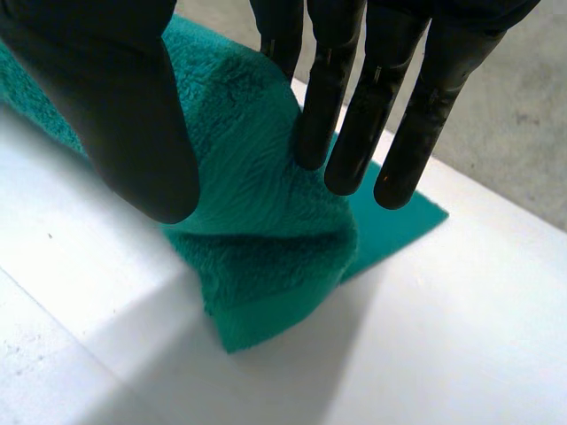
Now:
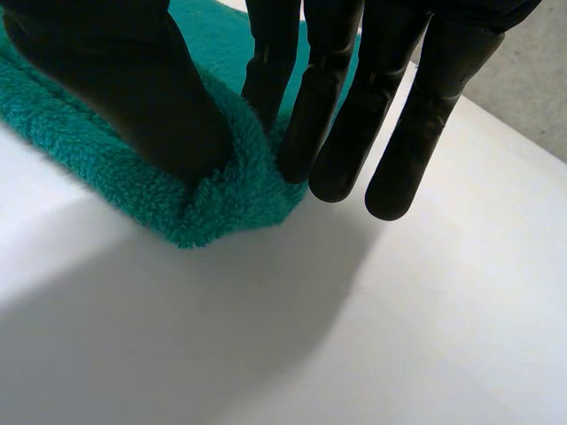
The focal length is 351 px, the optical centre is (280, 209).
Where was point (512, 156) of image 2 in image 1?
[437, 195]
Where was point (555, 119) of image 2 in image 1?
[482, 153]
